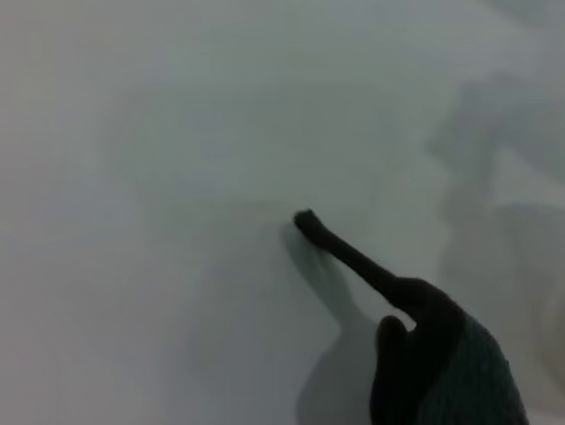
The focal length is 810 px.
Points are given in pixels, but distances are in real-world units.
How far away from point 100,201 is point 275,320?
6.3 centimetres

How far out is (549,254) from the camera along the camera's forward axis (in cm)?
26.1

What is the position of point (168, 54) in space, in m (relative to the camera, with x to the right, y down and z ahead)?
(-0.039, -0.055, 0.279)

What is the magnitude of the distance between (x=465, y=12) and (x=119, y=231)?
170mm

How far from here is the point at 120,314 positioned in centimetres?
22.2

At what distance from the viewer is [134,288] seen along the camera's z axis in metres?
0.23

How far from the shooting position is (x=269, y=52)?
0.947 feet

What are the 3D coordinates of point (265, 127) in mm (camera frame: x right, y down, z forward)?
(-6, -28, 269)

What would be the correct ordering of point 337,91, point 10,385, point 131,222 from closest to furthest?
1. point 10,385
2. point 131,222
3. point 337,91

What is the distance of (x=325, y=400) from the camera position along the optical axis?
0.22 meters

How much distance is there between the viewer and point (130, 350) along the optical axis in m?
0.22

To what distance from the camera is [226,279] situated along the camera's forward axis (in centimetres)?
23.4

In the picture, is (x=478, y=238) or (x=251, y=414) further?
(x=478, y=238)

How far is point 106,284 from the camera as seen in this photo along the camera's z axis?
0.23 m

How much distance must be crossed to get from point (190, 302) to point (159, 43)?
0.10 m

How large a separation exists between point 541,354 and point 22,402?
0.472 ft

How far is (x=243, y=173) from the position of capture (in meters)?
0.26

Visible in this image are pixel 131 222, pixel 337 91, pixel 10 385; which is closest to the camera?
pixel 10 385

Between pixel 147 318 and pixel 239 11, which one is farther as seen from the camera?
pixel 239 11

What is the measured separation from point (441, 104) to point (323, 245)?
0.268 feet

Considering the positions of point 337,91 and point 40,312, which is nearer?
point 40,312

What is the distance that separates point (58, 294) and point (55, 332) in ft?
0.04

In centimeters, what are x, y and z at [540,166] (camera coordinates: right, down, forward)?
(8.9, -1.6, 28.2)
